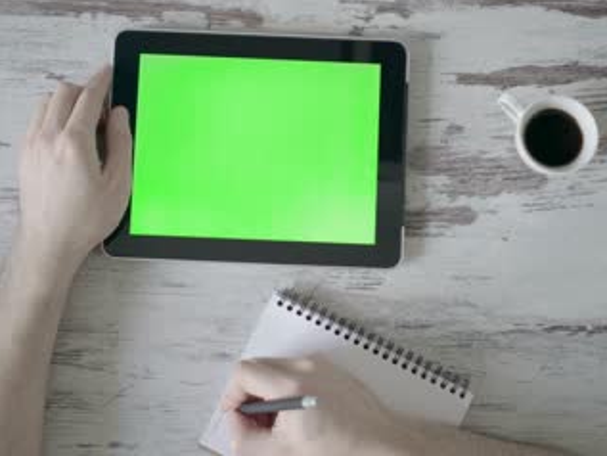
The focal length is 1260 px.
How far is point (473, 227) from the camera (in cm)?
106.2
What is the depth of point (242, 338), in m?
1.057
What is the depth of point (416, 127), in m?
1.070
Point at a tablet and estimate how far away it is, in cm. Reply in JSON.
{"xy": [263, 146], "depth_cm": 105.6}
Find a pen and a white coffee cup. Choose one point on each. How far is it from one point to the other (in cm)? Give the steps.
Pen: pixel (278, 405), depth ≈ 95.5 cm
White coffee cup: pixel (562, 108), depth ≈ 100.9 cm
Offset across the image ≈ 32.1 cm
Depth offset = 100.9 − 95.5 = 5.4 cm
Straight-line distance = √(offset across the image² + depth offset²) = √(32.1² + 5.4²) = 32.6 cm
